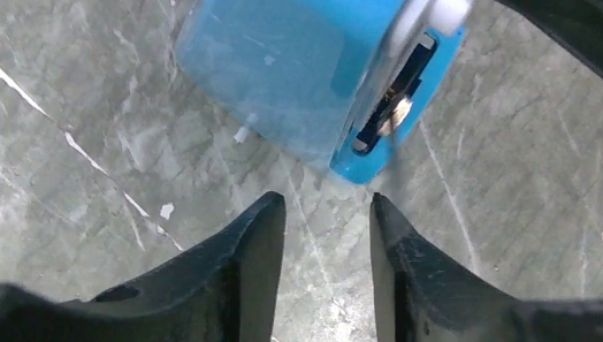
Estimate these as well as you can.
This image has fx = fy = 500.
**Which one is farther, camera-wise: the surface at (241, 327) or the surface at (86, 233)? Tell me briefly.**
The surface at (86, 233) is the more distant one.

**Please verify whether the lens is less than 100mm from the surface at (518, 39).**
no

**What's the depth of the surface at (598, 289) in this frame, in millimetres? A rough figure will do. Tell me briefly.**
The camera is 272mm from the surface at (598, 289).

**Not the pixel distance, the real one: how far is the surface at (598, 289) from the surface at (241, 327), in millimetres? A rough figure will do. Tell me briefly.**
About 262mm.

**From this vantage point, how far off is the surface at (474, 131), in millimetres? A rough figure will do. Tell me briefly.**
Close to 262mm.

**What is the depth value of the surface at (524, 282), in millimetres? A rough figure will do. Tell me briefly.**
About 271mm from the camera.

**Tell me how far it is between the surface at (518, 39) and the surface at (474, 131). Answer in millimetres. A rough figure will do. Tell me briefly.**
Roughly 56mm in a straight line.

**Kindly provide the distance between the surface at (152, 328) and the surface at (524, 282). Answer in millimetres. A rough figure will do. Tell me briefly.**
Estimated: 265mm.

